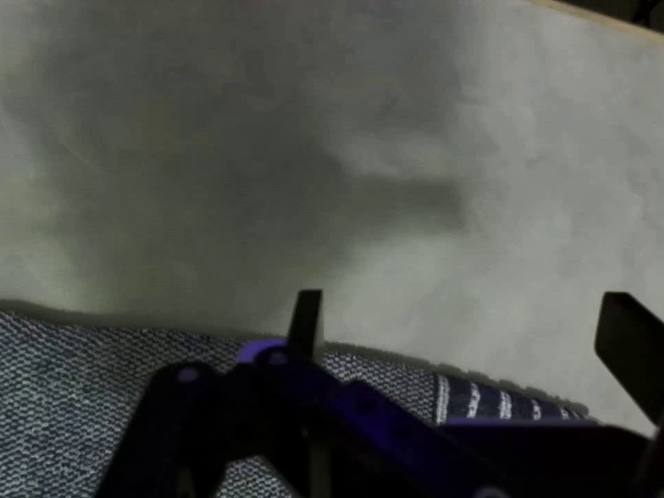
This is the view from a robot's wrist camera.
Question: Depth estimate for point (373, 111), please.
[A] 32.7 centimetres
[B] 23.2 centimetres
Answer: [A] 32.7 centimetres

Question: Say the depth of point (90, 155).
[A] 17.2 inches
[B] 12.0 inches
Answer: [B] 12.0 inches

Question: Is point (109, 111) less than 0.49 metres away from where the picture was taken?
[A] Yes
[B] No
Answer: [A] Yes

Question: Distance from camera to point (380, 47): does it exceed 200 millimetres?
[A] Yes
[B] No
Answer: [A] Yes

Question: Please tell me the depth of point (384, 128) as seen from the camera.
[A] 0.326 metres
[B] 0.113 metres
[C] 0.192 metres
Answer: [A] 0.326 metres

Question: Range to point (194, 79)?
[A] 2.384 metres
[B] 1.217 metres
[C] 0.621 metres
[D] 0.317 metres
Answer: [D] 0.317 metres

